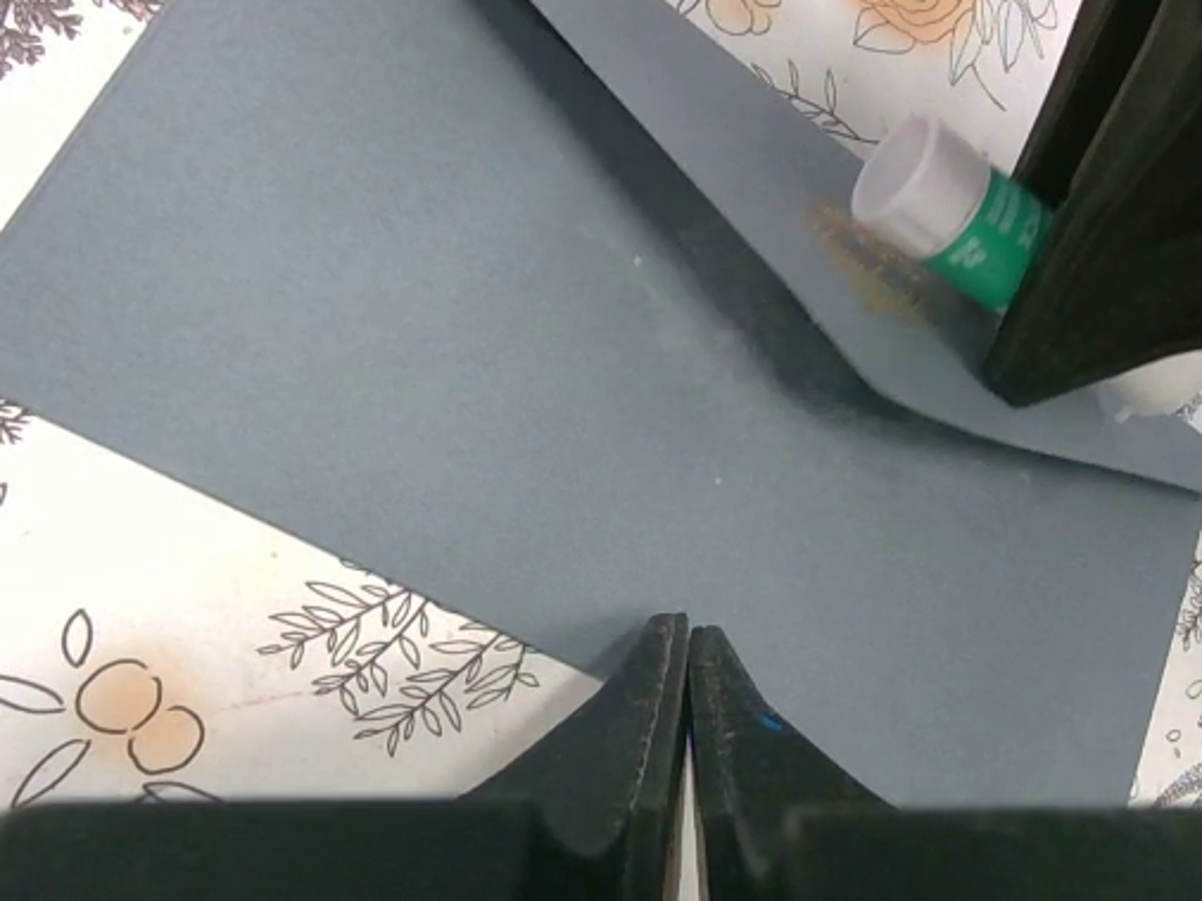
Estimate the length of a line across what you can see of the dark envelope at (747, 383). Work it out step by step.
Real size ≈ 22.1 cm
Endpoints: (110, 86), (1182, 587)
Apparent size = sqrt((1182 - 110)^2 + (587 - 86)^2) = 1183 px
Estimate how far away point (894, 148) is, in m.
0.151
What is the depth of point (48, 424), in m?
0.117
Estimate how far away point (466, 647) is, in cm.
13.8
